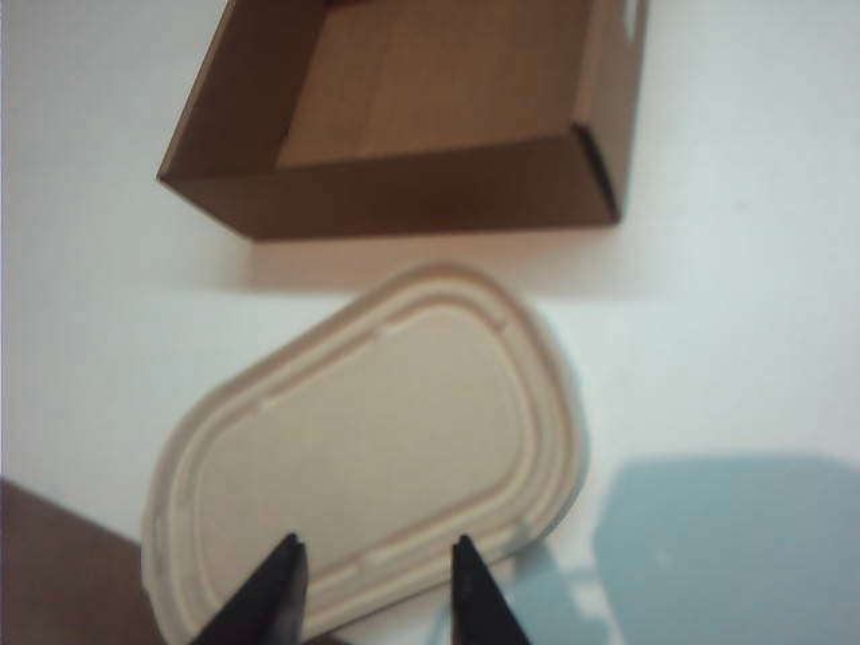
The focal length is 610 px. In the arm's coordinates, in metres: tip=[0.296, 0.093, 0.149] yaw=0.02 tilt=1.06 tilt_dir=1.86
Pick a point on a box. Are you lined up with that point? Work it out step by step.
Box: at (405, 113)
Going straight down, the gripper lands at: (581, 592)
Error right in the picture: about -0.071 m
Error up in the picture: about 0.229 m
Picture right, in the arm's axes = (cos(yaw), sin(yaw)) = (cos(0.02), sin(0.02)) = (1.000, 0.020)
Picture up, in the arm's axes = (-sin(yaw), cos(yaw)) = (-0.020, 1.000)
Move = error right * picture right + error up * picture up = -0.071 * (1.000, 0.020) + 0.229 * (-0.020, 1.000) = (-0.076, 0.228) m
Goal = tip + move = (0.296, 0.093) + (-0.076, 0.228) = (0.220, 0.321) m
Length of the move = sqrt((-0.076)^2 + 0.228^2) = 0.240 m
Lined up (within 0.02 m)? 0.240 >= 0.02, so no
